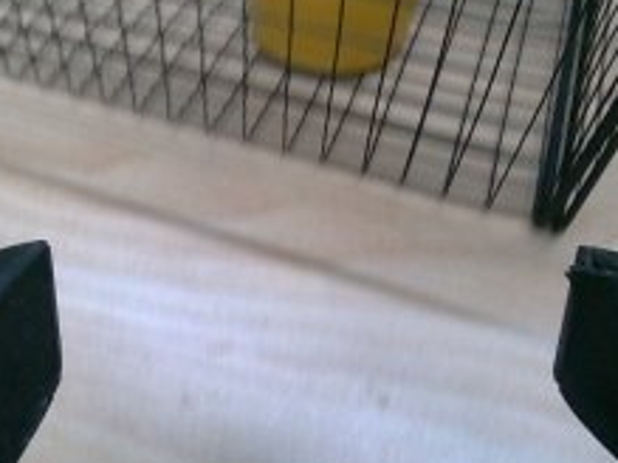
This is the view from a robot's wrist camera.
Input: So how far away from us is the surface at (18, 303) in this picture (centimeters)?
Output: 7.0 cm.
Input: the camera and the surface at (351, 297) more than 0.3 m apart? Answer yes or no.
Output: No.
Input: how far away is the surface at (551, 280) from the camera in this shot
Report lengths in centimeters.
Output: 17.7 cm.
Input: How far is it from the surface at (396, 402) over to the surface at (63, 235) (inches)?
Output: 4.1 in.
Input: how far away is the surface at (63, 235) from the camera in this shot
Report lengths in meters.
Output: 0.176 m.
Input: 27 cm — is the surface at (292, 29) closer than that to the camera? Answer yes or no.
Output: Yes.
